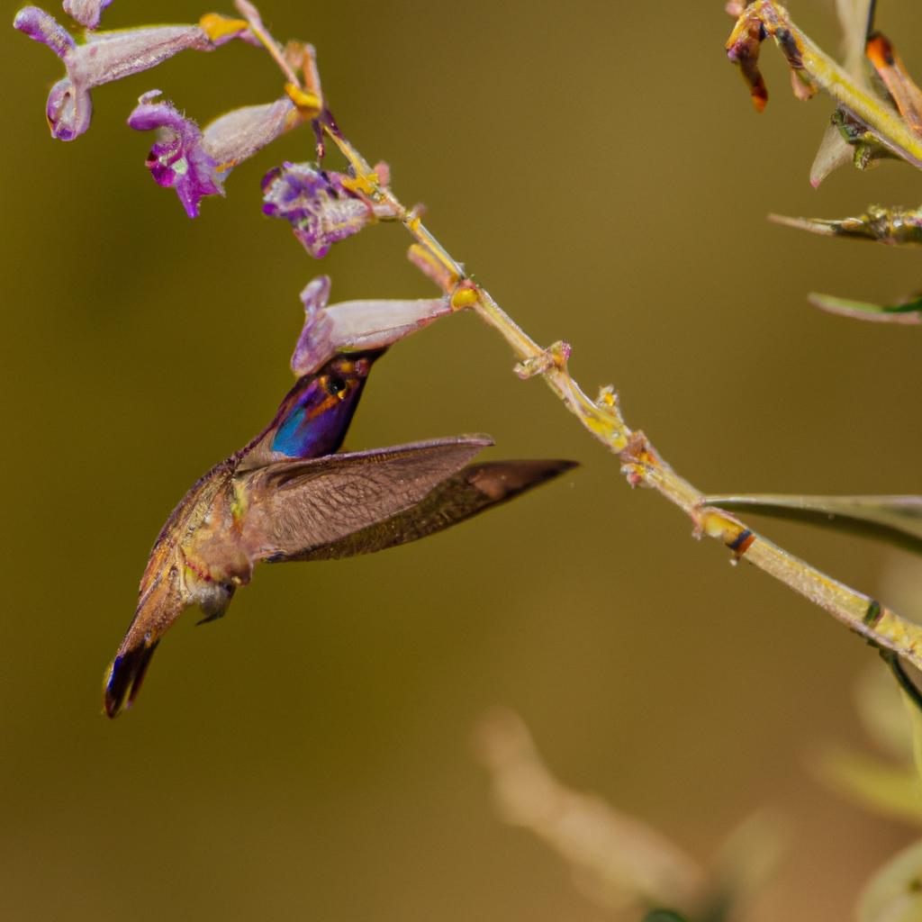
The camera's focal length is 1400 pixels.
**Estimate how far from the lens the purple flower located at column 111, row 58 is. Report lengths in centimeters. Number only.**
20.0

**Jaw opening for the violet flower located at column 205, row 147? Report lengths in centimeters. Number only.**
1.7

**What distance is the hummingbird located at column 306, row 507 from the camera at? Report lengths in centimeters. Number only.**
18.4

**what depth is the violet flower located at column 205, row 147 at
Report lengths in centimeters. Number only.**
19.9

